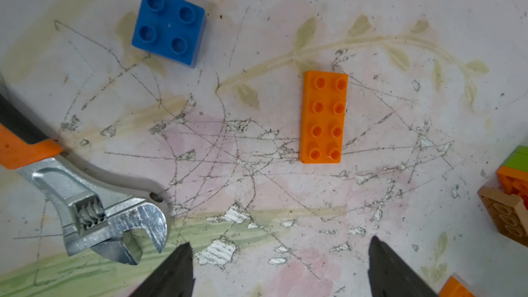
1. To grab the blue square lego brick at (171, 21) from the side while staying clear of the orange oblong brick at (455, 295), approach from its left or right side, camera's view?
left
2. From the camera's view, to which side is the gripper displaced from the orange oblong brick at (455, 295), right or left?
left
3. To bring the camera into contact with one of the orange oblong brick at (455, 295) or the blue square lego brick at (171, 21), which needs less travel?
the blue square lego brick
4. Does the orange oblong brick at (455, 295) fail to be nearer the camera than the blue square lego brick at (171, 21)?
yes
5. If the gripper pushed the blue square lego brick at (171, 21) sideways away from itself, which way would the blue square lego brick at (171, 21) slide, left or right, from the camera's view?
left
